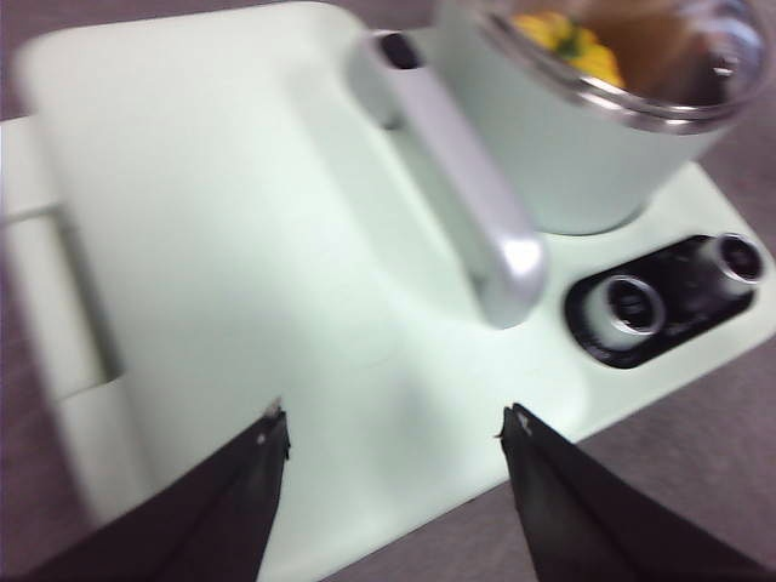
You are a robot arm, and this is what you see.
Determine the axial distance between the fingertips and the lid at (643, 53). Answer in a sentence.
For the fingertips to be even with the lid at (643, 53), the arm must advance 0.211 meters.

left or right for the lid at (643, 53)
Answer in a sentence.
Relative to my fingers, the lid at (643, 53) is on my right.

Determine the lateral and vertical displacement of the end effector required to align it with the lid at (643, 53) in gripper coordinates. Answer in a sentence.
The sideways and vertical offset from the gripper's axis to the lid at (643, 53) is 0.133 meters to the right and 0.087 meters up.

